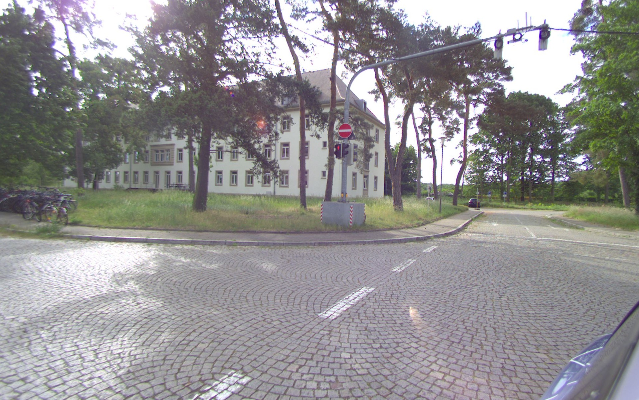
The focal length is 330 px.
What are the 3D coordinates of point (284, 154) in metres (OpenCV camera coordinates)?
(-4.36, -5.56, 46.07)

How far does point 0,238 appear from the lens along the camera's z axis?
9073 millimetres

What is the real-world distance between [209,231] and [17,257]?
5030 mm

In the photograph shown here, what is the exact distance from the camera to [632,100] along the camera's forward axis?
17952 millimetres

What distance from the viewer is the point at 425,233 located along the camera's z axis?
42.5ft

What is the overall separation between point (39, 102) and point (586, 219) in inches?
1441

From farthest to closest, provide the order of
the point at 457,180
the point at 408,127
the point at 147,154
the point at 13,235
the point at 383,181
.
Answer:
the point at 147,154
the point at 383,181
the point at 457,180
the point at 408,127
the point at 13,235

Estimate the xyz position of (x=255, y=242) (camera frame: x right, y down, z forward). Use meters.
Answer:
(-1.76, 1.32, 9.81)

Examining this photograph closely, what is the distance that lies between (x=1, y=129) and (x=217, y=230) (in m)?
17.5

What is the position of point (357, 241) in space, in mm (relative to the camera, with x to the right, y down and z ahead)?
(1364, 1408, 10750)

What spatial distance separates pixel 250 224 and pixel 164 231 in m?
2.84

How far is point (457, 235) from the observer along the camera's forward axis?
1339 cm

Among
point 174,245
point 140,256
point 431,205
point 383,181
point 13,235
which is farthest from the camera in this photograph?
point 383,181

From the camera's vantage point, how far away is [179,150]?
5526 cm

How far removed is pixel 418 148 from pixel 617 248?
21.8 metres

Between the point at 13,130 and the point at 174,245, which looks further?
the point at 13,130

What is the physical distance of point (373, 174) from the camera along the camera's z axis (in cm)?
4905

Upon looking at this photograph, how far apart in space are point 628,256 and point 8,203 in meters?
24.8

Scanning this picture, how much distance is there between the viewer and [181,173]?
52972 mm

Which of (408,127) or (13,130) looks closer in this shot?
(408,127)

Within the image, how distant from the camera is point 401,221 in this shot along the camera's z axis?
15.9m

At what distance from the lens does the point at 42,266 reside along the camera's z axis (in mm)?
5992

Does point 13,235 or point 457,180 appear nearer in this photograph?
point 13,235
